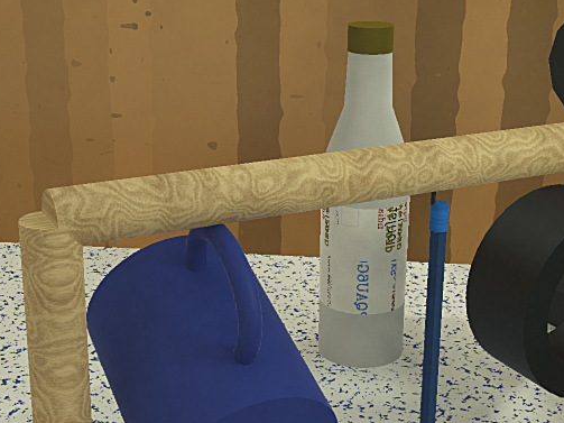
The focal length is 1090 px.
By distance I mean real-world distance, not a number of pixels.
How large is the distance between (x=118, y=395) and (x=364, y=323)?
295 mm

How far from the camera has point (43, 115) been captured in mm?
1178

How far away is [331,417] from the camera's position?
45.8cm

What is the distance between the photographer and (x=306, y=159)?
464mm

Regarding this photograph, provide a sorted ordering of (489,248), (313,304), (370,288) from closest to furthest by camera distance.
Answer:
(489,248), (370,288), (313,304)

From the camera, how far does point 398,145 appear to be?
0.488 meters

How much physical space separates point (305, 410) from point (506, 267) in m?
0.170

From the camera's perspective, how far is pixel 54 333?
425 mm

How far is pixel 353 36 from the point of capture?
2.286ft

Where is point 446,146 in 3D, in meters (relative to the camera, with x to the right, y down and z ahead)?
(0.075, -0.029, 0.492)

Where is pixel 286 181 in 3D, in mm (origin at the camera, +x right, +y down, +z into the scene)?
(2, -13, 454)

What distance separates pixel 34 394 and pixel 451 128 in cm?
76.4

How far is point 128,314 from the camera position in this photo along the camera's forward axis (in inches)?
18.60

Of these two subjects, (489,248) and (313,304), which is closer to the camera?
(489,248)

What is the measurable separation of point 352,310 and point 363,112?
5.29 inches

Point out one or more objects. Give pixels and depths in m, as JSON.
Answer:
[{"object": "mug", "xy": [206, 368], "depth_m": 0.441}, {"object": "pencil", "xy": [432, 330], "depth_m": 0.522}, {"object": "bottle", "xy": [366, 228], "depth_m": 0.716}]

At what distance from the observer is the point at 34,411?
441 mm
